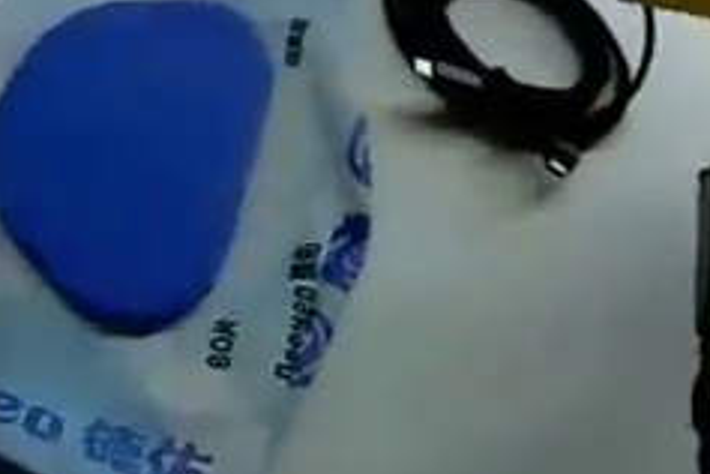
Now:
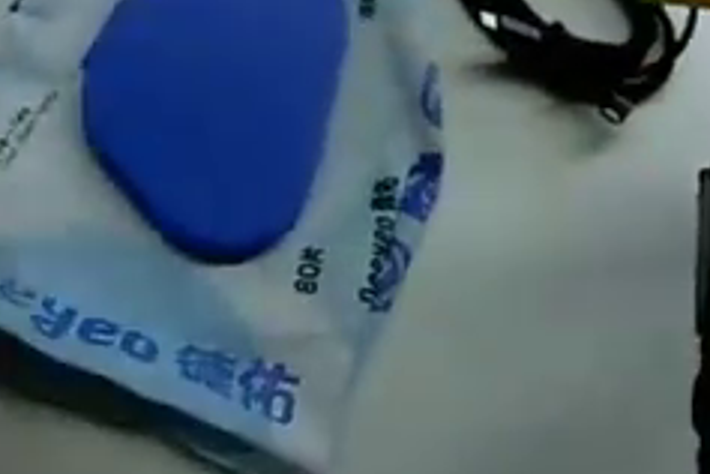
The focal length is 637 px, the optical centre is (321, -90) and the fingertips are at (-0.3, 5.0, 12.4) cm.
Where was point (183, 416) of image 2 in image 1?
out of view
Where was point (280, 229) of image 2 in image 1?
[193, 297]
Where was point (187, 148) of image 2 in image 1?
[93, 212]
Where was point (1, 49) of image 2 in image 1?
out of view
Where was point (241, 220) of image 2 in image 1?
[151, 288]
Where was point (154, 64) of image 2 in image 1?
[63, 119]
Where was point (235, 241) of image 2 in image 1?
[146, 310]
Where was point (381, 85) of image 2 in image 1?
[306, 137]
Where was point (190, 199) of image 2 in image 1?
[97, 267]
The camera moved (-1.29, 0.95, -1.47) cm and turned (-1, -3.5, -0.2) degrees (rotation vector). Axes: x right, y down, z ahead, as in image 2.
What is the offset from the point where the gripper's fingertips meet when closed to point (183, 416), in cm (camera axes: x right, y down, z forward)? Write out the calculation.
In image 1: out of view, so can't triangulate
Depth ≈ 9.6 cm
Right of the camera ≈ -2.8 cm
Down from the camera ≈ 10.2 cm
Offset = (right, down, depth) - fingertips = (-2.8, 10.2, 9.6) - (-0.3, 5.0, 12.4) = (-2.5, 5.2, -2.8) cm
Between the fingers? no
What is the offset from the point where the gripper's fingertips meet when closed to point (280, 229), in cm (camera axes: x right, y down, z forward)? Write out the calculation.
In image 1: (193, 297)
Lens distortion: too large to triangulate
Depth ≈ 14.5 cm
Right of the camera ≈ -1.0 cm
Down from the camera ≈ 8.0 cm
Offset = (right, down, depth) - fingertips = (-1.0, 8.0, 14.5) - (-0.3, 5.0, 12.4) = (-0.7, 3.0, 2.1) cm
Between the fingers? no
